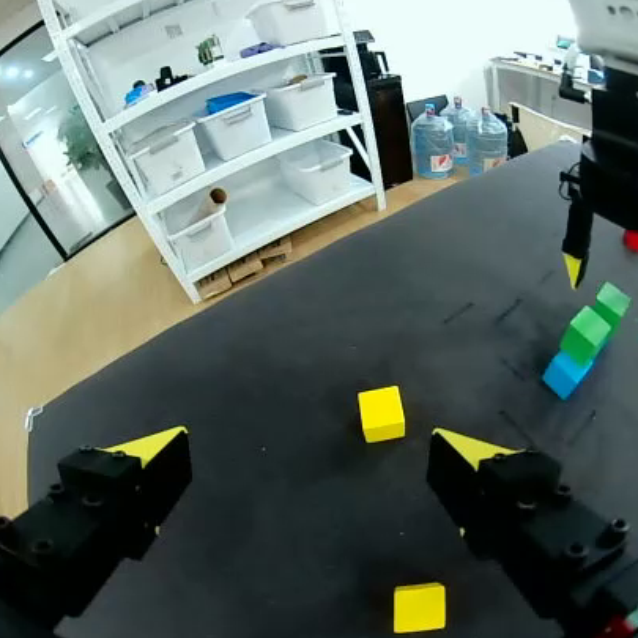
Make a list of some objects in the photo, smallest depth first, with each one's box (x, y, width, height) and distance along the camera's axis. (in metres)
- green cube: [561, 306, 52, 59]; 0.179 m
- blue cube: [542, 351, 52, 49]; 0.200 m
- yellow cube: [358, 386, 47, 57]; 0.221 m
- white metal shelf: [102, 35, 241, 99]; 0.992 m
- white plastic bin: [129, 121, 76, 76]; 1.114 m
- white plastic bin: [197, 93, 74, 68]; 1.169 m
- white plastic bin: [266, 72, 71, 59]; 1.222 m
- white metal shelf: [147, 113, 214, 101]; 1.259 m
- large water bottle: [466, 107, 41, 69]; 1.407 m
- white plastic bin: [279, 140, 74, 65]; 1.449 m
- large water bottle: [441, 96, 33, 71]; 1.554 m
- large water bottle: [411, 104, 43, 76]; 1.584 m
- white metal shelf: [187, 176, 188, 108]; 1.615 m

